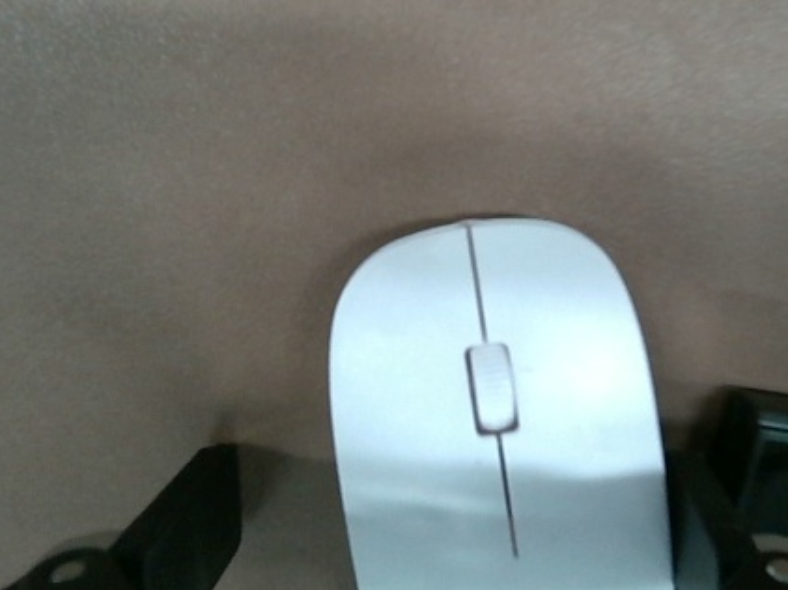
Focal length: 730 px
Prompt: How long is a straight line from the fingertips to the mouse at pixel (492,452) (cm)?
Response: 4.8 cm.

